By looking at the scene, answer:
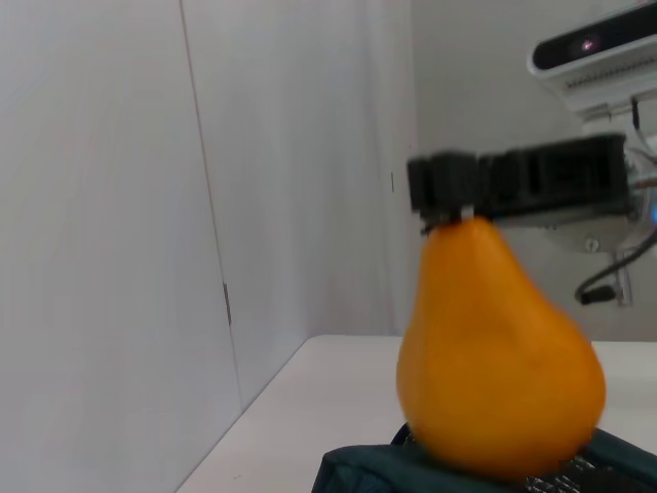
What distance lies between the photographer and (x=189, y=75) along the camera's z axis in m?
0.550

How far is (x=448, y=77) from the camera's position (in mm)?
1484

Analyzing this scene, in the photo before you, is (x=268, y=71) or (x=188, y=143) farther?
(x=268, y=71)

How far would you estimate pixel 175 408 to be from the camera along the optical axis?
548mm

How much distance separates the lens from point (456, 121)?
1505 millimetres

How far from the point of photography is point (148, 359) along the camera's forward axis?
0.508 m

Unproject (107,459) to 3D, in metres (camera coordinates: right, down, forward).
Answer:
(-0.158, 0.155, 0.466)

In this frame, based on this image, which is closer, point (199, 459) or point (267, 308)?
point (199, 459)

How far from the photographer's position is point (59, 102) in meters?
0.407

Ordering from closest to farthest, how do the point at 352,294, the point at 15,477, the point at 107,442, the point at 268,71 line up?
the point at 15,477 < the point at 107,442 < the point at 268,71 < the point at 352,294

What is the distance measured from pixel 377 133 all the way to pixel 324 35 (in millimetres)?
310

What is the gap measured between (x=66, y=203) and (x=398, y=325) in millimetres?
1032

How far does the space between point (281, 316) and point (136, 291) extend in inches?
11.72

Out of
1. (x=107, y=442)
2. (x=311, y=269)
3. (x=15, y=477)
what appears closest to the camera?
(x=15, y=477)

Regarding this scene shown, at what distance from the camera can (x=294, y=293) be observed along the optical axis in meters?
0.798

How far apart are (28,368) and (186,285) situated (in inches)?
7.11

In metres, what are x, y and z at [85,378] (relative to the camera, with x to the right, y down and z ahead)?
(-0.164, 0.090, 0.439)

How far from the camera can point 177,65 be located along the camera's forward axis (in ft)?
1.744

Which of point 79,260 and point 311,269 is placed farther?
point 311,269

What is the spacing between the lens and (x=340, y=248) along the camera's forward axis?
970 millimetres

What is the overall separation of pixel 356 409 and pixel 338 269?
12.25 inches

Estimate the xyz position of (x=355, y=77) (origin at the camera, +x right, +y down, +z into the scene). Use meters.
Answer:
(0.055, -0.279, 1.017)

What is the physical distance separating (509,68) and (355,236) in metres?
0.671
